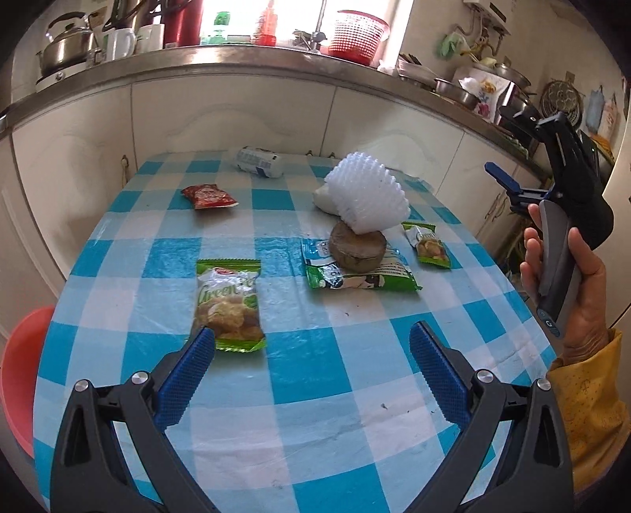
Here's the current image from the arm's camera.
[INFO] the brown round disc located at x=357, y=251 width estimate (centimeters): 5
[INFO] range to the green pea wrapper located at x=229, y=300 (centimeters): 17
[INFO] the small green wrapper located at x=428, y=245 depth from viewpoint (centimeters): 29
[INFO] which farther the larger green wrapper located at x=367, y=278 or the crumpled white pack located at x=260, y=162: crumpled white pack
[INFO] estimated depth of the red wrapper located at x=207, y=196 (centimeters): 27
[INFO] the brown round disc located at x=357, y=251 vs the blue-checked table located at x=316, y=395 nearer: blue-checked table
